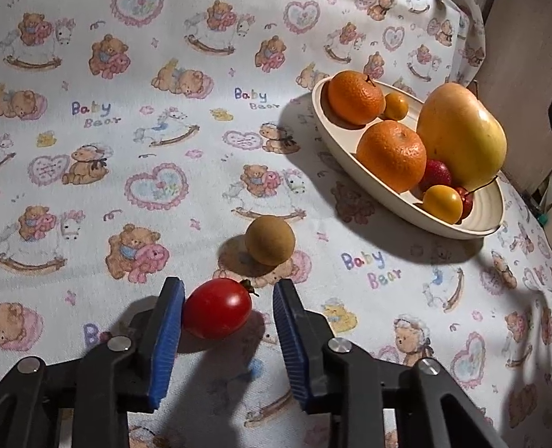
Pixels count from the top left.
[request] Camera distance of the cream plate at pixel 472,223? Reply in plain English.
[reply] Maybe 218 mm.
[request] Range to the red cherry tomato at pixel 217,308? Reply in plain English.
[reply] 110 mm from the camera.
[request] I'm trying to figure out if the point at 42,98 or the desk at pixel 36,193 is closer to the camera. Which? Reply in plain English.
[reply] The closer one is the desk at pixel 36,193.
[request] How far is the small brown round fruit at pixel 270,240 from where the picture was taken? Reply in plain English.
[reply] I'd estimate 140 mm.
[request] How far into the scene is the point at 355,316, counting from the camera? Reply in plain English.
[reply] That's 147 mm.
